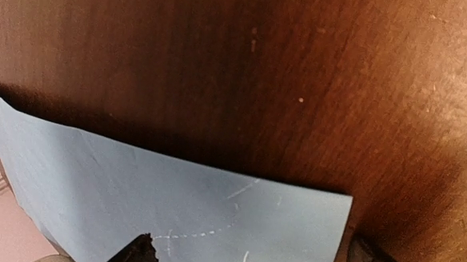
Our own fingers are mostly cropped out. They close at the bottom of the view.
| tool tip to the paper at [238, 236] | 24 millimetres. |
